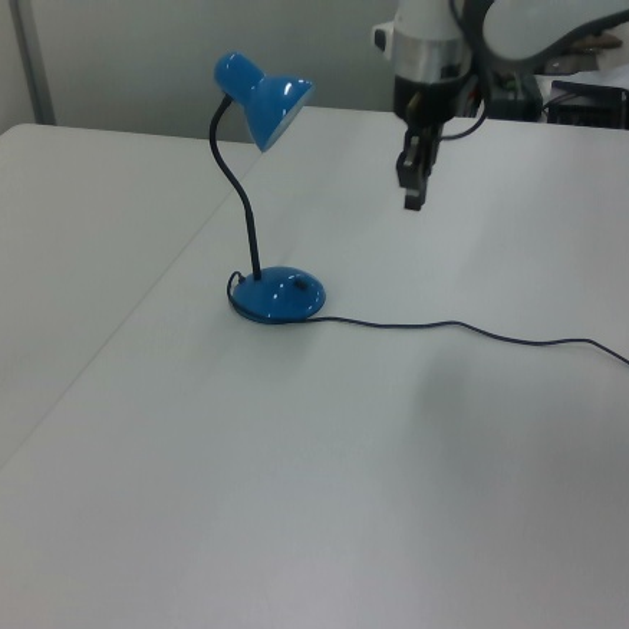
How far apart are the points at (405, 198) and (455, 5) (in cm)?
25.6
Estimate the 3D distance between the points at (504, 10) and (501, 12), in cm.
0.3
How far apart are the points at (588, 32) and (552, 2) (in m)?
0.048
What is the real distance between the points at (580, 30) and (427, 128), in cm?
22.0
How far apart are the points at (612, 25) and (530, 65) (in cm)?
7.8
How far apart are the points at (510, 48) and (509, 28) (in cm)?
2.0
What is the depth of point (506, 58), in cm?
83.2
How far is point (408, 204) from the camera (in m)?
1.089
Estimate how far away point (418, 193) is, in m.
1.080
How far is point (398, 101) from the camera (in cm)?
100.0
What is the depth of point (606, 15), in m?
0.795
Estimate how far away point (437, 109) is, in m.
0.983
